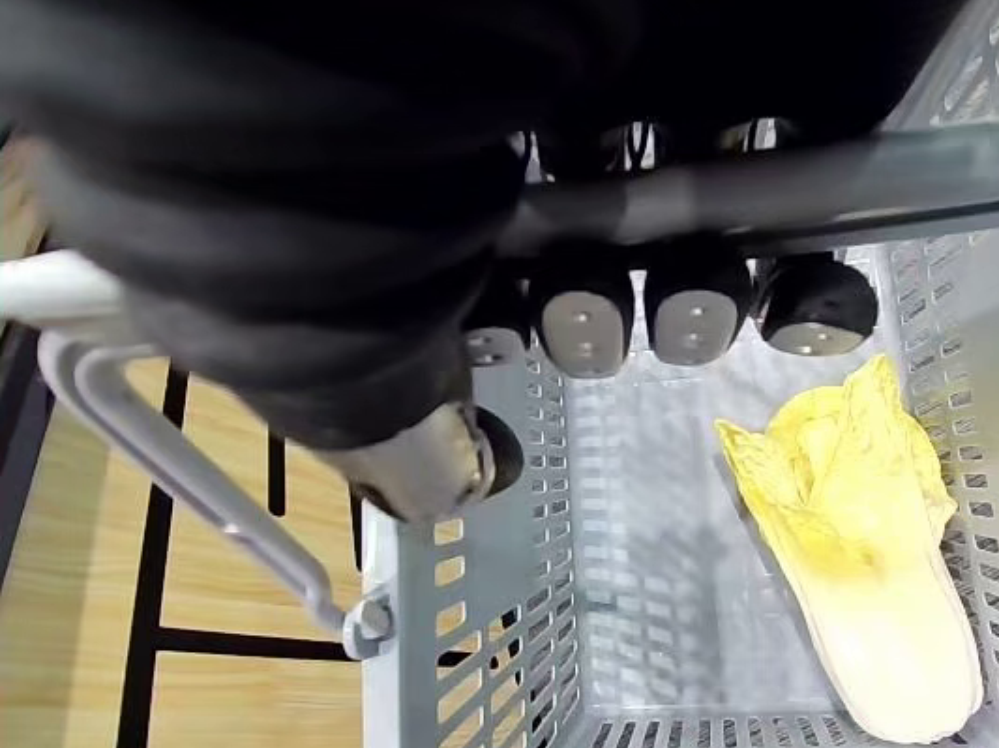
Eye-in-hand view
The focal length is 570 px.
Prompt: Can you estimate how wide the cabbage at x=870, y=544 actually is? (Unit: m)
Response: About 0.074 m.

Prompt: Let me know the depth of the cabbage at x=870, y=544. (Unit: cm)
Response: About 26.4 cm.

